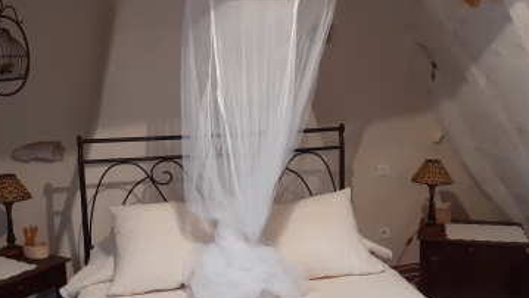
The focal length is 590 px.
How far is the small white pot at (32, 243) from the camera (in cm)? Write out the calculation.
Edge pixels: (36, 225), (36, 259)
Real span ≈ 19.3 cm
Span in the image = 259 - 225 = 34 px
Distance from the camera = focal length * real span / span in the image = 590 * 19.3 / 34 = 334.9 cm
